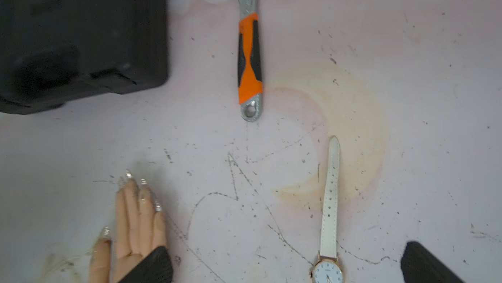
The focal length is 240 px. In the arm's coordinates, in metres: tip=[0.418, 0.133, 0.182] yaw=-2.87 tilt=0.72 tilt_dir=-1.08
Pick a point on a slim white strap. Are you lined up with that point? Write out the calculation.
Slim white strap: pixel (329, 209)
Spot straight below the gripper: (315, 209)
Gap right in the picture ≈ 0.015 m
Gap up in the picture ≈ 0.001 m
Picture right, in the arm's axes = (cos(yaw), sin(yaw)) = (cos(-2.87), sin(-2.87)) = (-0.963, -0.268)
Picture up, in the arm's axes = (-sin(yaw), cos(yaw)) = (0.268, -0.963)
Move = gap right · picture right + gap up · picture up = 0.015 · (-0.963, -0.268) + 0.001 · (0.268, -0.963) = (-0.014, -0.005) m
Target = tip + move = (0.418, 0.133) + (-0.014, -0.005) = (0.404, 0.128) m
Distance to move = √((-0.014)² + (-0.005)²) = 0.015 m
Lined up (within 0.02 m)? 0.015 < 0.02, so yes
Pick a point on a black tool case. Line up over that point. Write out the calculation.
Black tool case: pixel (72, 36)
Spot straight below the gripper: (315, 209)
Gap right in the picture ≈ -0.263 m
Gap up in the picture ≈ 0.172 m
Picture right, in the arm's axes = (cos(yaw), sin(yaw)) = (cos(-2.87), sin(-2.87)) = (-0.963, -0.268)
Picture up, in the arm's axes = (-sin(yaw), cos(yaw)) = (0.268, -0.963)
Move = gap right · picture right + gap up · picture up = -0.263 · (-0.963, -0.268) + 0.172 · (0.268, -0.963) = (0.299, -0.095) m
Target = tip + move = (0.418, 0.133) + (0.299, -0.095) = (0.717, 0.038) m
Distance to move = √(0.299² + (-0.095)²) = 0.314 m
Already lined up (within 0.02 m)? 0.314 ≥ 0.02, so no
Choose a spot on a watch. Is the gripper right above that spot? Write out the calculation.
Watch: pixel (327, 273)
Spot straight below the gripper: (315, 209)
Gap right in the picture ≈ 0.011 m
Gap up in the picture ≈ -0.055 m
Picture right, in the arm's axes = (cos(yaw), sin(yaw)) = (cos(-2.87), sin(-2.87)) = (-0.963, -0.268)
Picture up, in the arm's axes = (-sin(yaw), cos(yaw)) = (0.268, -0.963)
Move = gap right · picture right + gap up · picture up = 0.011 · (-0.963, -0.268) + (-0.055) · (0.268, -0.963) = (-0.025, 0.050) m
Target = tip + move = (0.418, 0.133) + (-0.025, 0.050) = (0.393, 0.183) m
Distance to move = √((-0.025)² + 0.050²) = 0.056 m
Lined up (within 0.02 m)? 0.056 ≥ 0.02, so no
